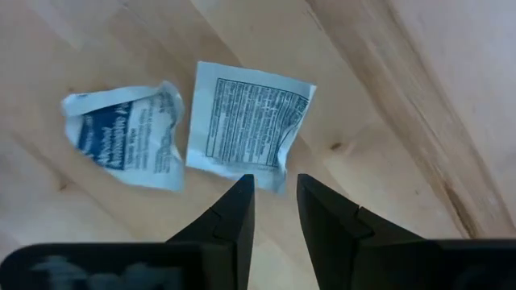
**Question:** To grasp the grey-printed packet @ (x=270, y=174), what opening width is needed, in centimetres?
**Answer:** 4.4 cm

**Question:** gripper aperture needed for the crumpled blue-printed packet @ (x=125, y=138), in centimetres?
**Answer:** 4.0 cm

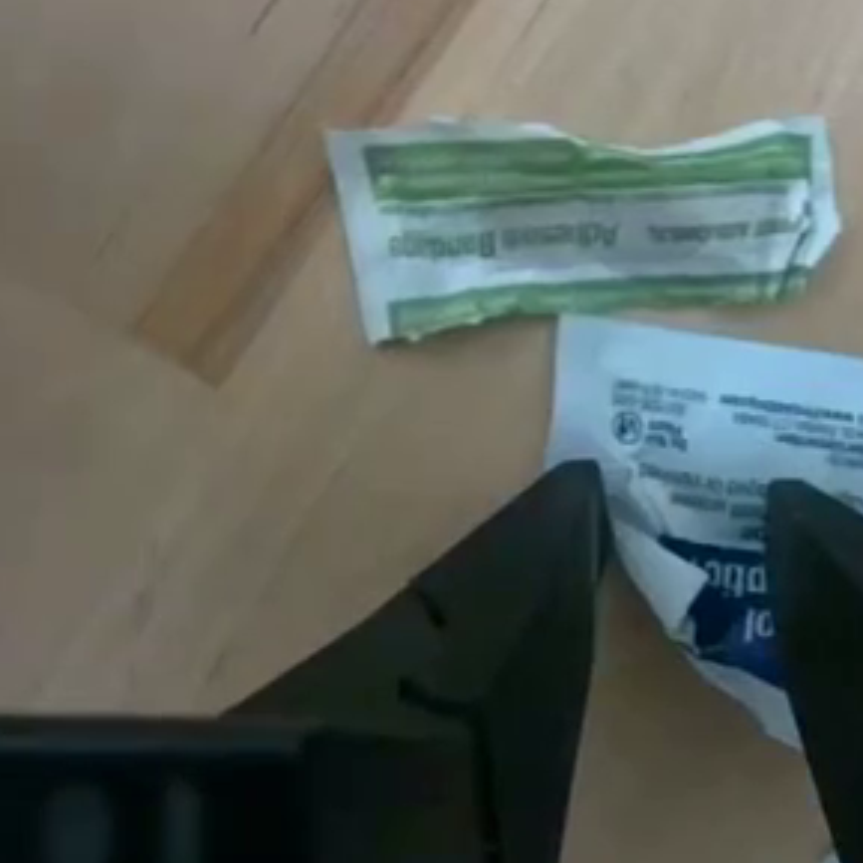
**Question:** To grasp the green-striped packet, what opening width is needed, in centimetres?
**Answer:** 1.9 cm

